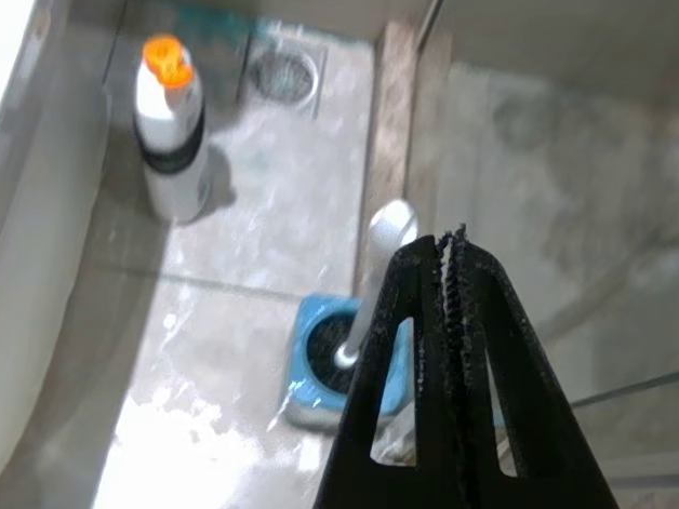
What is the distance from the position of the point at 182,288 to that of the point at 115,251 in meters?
0.084

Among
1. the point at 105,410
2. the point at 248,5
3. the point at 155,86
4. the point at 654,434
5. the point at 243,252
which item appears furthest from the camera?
the point at 248,5

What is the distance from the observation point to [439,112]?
86.3 centimetres

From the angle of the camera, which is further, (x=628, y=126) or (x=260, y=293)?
(x=628, y=126)

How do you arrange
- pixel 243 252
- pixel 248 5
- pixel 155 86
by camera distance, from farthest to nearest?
pixel 248 5 > pixel 243 252 > pixel 155 86

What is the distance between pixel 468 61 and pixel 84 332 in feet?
1.862

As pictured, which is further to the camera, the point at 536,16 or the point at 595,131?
the point at 595,131

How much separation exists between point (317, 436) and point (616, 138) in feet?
1.817

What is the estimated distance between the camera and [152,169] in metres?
0.684

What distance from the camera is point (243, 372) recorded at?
0.765 m

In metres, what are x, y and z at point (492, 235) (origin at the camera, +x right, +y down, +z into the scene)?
(0.186, -0.022, 0.841)

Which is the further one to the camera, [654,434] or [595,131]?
[595,131]

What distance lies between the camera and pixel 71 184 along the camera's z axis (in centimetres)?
71.5

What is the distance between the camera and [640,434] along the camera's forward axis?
0.796ft

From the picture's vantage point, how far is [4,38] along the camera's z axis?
0.403 metres

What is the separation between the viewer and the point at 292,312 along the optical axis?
79.6 centimetres

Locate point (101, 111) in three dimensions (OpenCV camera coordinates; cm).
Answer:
(-26.5, -15.8, 80.5)

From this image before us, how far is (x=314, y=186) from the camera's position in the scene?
2.800ft

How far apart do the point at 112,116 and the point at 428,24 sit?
15.20 inches

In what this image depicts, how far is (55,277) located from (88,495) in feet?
0.729

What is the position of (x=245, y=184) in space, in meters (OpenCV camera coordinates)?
(-0.109, -0.081, 0.840)

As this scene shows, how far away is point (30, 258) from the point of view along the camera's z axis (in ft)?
2.095

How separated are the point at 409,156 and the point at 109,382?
422mm
